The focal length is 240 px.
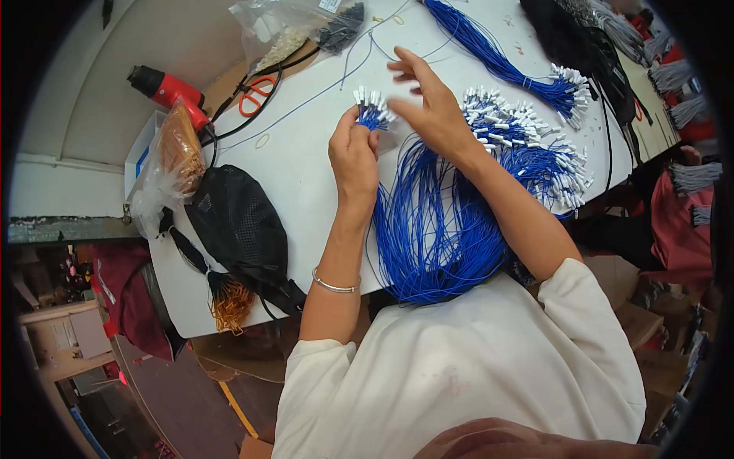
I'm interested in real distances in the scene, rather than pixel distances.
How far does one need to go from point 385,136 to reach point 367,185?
127 mm

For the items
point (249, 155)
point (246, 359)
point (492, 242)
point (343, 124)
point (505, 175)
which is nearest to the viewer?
point (505, 175)

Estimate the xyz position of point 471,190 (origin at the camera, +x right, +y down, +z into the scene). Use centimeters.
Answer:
(14.0, -5.9, 30.0)

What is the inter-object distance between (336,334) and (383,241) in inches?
5.68

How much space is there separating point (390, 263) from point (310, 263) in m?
0.126

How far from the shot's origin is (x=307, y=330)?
0.300 meters

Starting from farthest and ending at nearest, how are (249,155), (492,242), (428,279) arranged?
1. (249,155)
2. (428,279)
3. (492,242)

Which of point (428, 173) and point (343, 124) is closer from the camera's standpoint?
point (343, 124)

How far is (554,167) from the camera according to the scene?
259 mm

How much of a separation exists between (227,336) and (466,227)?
1145 millimetres

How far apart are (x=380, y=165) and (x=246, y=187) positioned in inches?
8.04

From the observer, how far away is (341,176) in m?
0.248

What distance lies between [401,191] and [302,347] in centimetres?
25.6

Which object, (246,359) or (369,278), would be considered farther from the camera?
(246,359)

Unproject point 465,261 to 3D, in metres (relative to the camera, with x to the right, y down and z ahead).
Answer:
(0.132, 0.038, 0.306)

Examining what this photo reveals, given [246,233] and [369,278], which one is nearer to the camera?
[246,233]

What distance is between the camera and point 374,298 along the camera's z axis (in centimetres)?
57.7

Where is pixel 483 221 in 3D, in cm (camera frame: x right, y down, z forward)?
(15.4, -1.7, 29.1)

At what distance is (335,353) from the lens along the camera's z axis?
26.6 cm

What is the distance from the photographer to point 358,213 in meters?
0.257

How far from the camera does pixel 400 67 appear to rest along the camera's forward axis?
24.4 centimetres

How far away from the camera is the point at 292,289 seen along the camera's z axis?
0.361m

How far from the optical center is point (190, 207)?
13.40 inches
